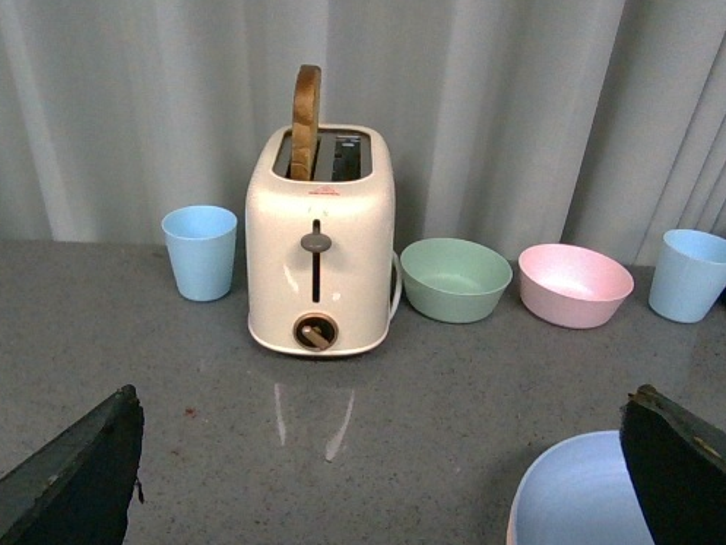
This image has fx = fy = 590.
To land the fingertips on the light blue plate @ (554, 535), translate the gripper 5.6 inches right, 10.6 inches down and 6.8 inches forward.
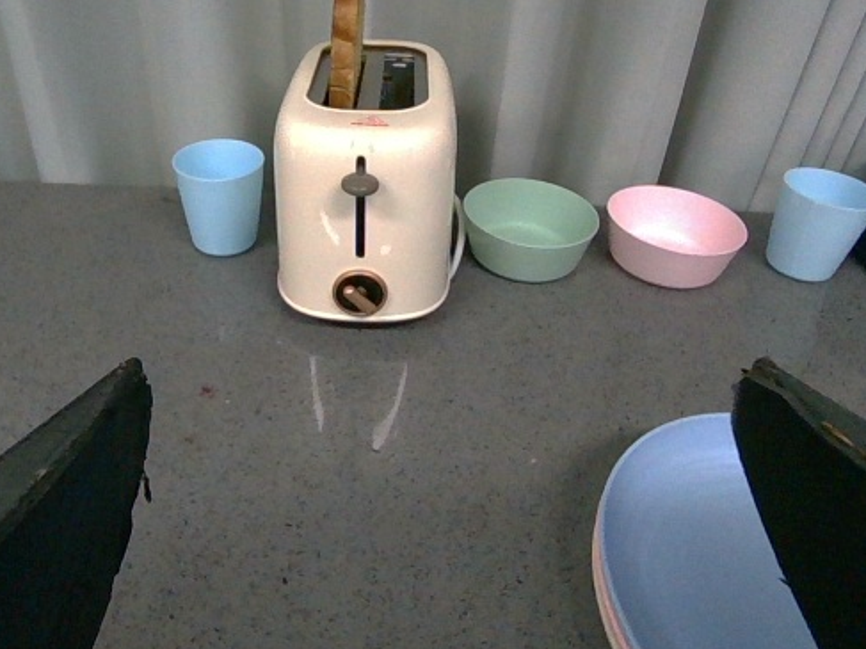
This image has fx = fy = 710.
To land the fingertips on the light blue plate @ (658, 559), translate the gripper 5.7 inches right, 10.7 inches down and 6.5 inches forward.
